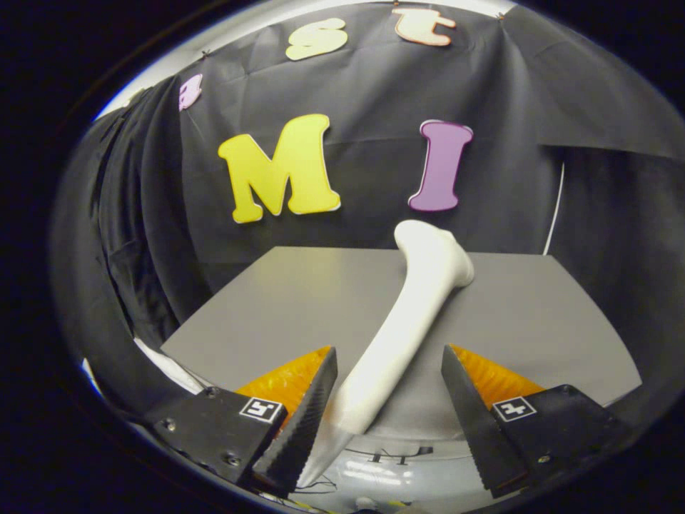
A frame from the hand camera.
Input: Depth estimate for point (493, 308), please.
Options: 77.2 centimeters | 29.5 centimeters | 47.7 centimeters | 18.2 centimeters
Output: 18.2 centimeters
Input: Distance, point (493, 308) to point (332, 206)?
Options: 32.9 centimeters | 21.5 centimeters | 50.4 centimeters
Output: 50.4 centimeters
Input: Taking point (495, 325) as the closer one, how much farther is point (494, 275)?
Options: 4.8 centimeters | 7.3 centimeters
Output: 7.3 centimeters
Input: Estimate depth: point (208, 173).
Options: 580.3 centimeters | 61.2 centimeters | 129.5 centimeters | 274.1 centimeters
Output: 61.2 centimeters
